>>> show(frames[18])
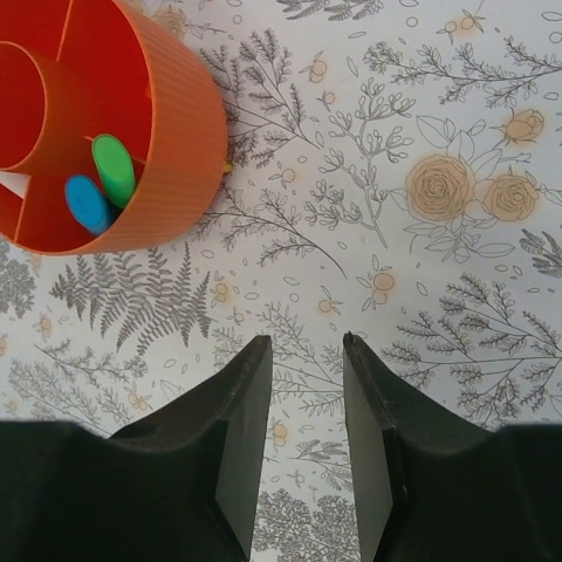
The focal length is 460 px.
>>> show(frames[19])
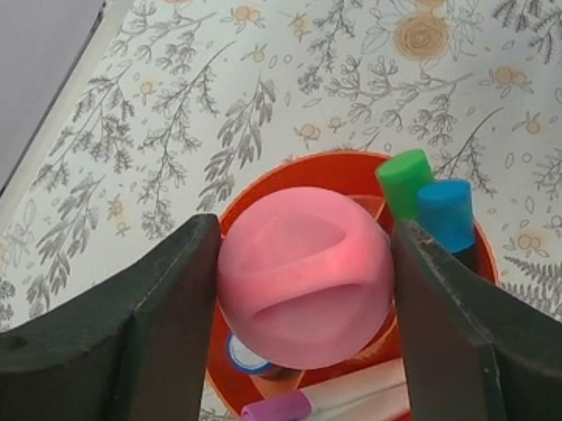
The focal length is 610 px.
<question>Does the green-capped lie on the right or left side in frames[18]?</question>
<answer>left</answer>
